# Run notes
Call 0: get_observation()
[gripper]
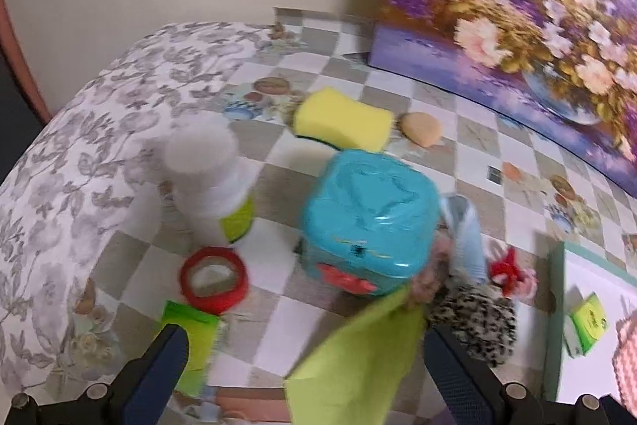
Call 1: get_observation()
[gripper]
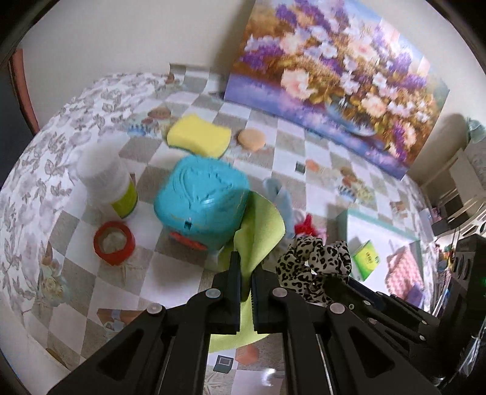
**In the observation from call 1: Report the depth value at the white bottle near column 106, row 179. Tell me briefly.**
About 15 cm.

